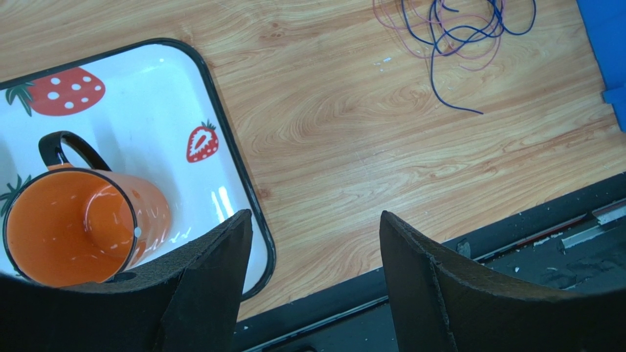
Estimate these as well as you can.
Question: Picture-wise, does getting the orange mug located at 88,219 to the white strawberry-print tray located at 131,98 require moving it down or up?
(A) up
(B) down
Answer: (A)

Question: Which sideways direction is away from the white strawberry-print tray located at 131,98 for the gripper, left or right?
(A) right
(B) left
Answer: (A)

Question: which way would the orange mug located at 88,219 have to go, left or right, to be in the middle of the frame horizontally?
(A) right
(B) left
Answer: (A)

